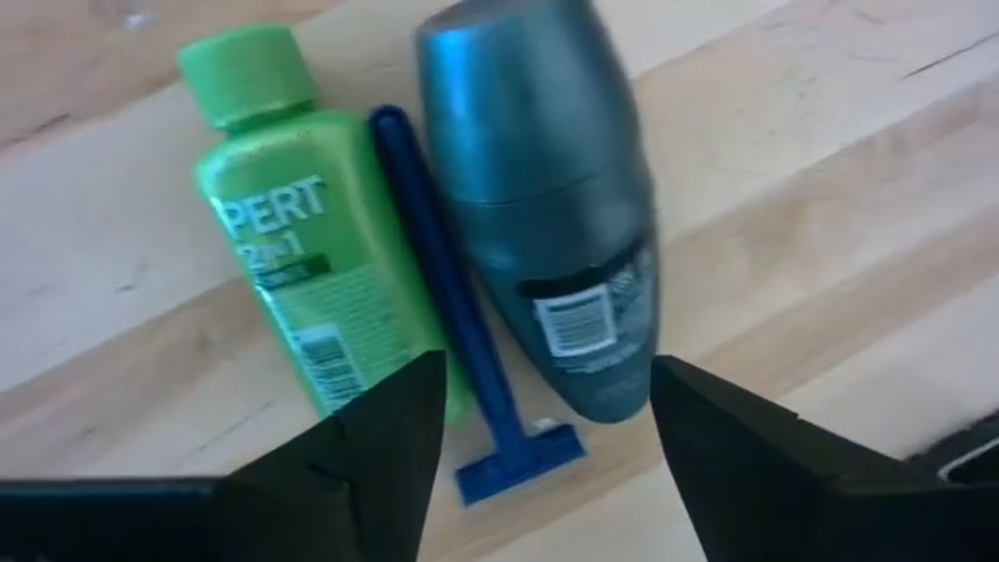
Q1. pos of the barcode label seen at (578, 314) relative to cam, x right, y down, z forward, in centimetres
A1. (1.7, 0.7, 11.4)

